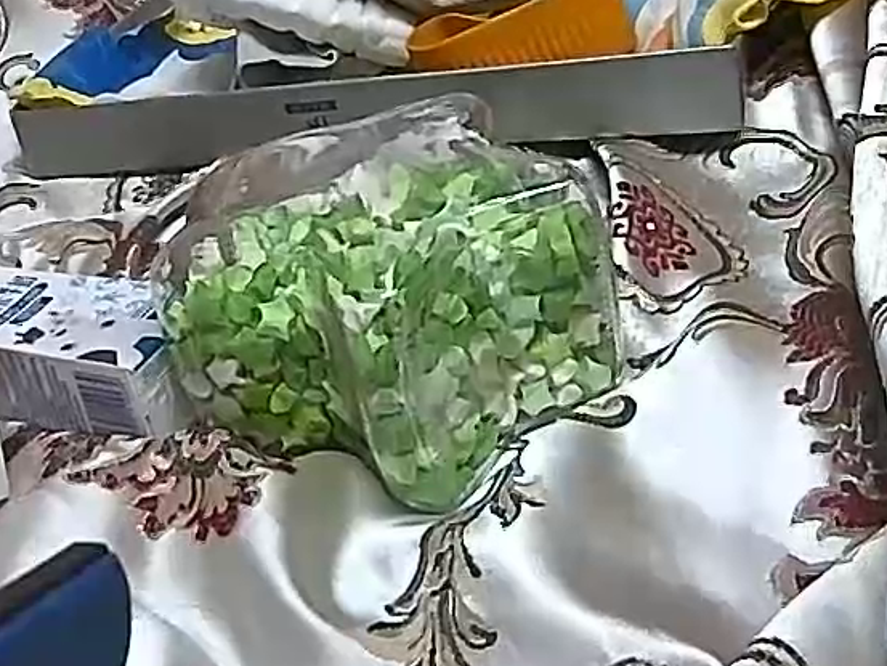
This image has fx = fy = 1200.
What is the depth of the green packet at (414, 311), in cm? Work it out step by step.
Physical size ≈ 13.9 cm
Edges: (174, 372), (610, 262)
Size in pixels = √((610 - 174)² + (372 - 262)²) = 450 px
Distance = focal length × physical size / size in pixels = 1200 × 13.9 / 450 = 37.1 cm
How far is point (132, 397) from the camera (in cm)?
35.8
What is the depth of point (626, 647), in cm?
26.1
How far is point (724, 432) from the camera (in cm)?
32.1
